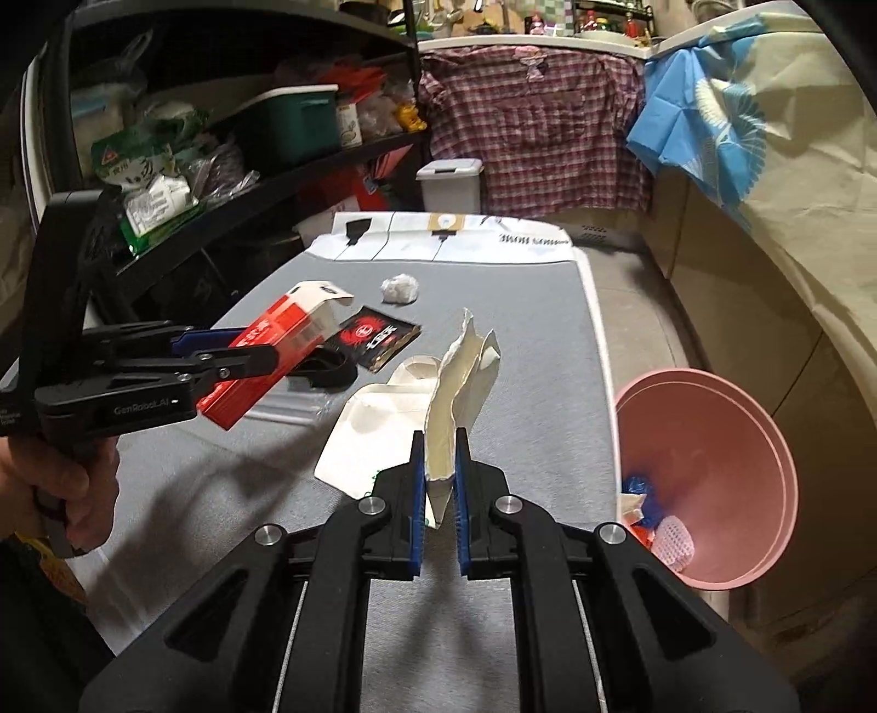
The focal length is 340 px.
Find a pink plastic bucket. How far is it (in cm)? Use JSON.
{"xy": [713, 456], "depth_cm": 31.3}
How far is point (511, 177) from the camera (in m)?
1.069
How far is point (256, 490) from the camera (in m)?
0.215
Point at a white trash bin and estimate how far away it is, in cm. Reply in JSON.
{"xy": [452, 181], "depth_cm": 94.4}
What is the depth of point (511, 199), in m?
1.118
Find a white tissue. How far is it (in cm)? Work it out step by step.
Location: (400, 290)
Edge pixels: (381, 289), (417, 289)
Size in the image = 417 − 381 = 36 px
True size ≈ 4.3 cm
Distance = focal length × true size ÷ size in the image = 340 × 4.3 ÷ 36 = 40.6 cm
